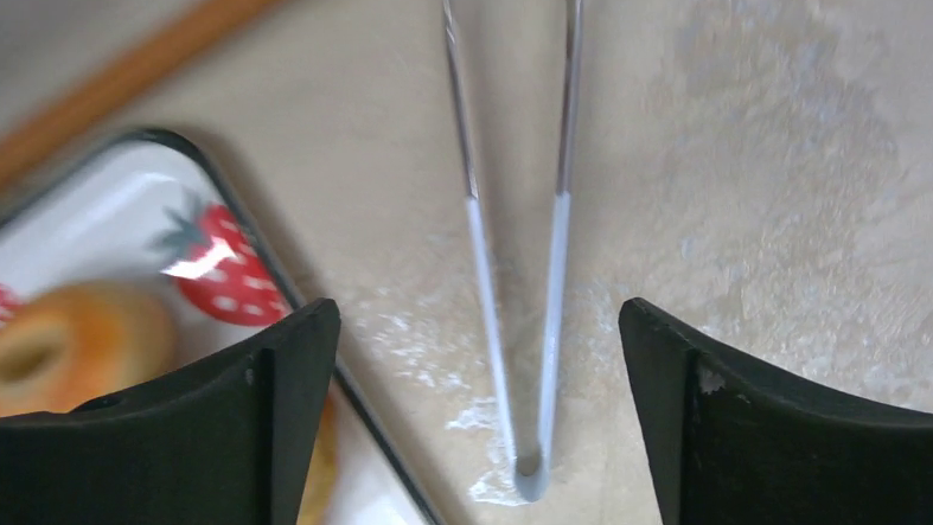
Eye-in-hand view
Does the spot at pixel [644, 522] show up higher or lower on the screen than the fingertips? lower
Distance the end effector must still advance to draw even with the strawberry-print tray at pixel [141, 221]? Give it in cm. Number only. 10
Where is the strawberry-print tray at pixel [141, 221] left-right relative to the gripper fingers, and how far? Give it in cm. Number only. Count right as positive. -18
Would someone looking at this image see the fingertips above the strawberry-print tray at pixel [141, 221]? no
